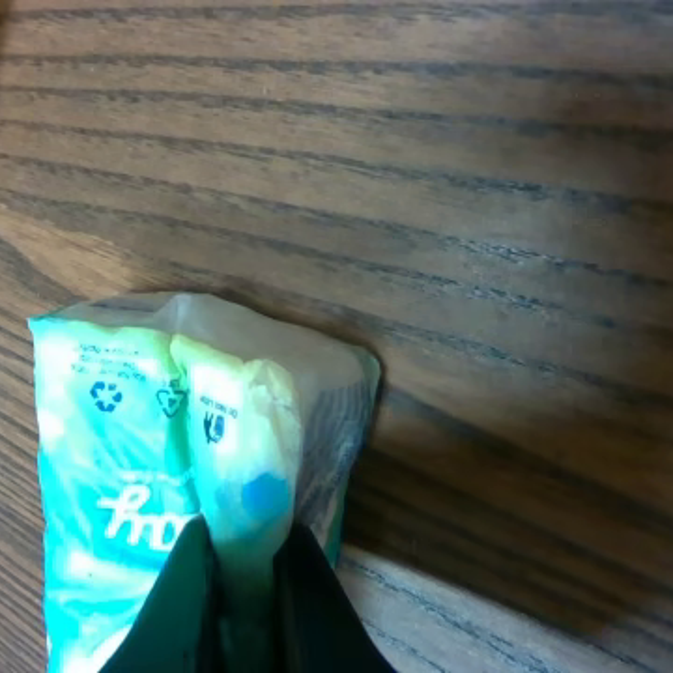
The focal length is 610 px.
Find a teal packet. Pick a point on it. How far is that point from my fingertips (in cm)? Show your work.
Where the fingertips would meet: pixel (266, 556), depth ~ 9.5 cm
Teal packet: pixel (204, 400), depth ~ 8.6 cm
Ahead = object depth - fingertip depth = 8.6 - 9.5 = -0.9 cm
Right of the fingertips ~ -0.9 cm
Down from the fingertips ~ -2.5 cm
Straight-line distance = sqrt(ahead**2 + right**2 + down**2) = sqrt((-0.9)**2 + (-0.9)**2 + (-2.5)**2) = 2.8 cm
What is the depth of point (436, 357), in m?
0.09
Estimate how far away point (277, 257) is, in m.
0.10
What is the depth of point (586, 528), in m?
0.08
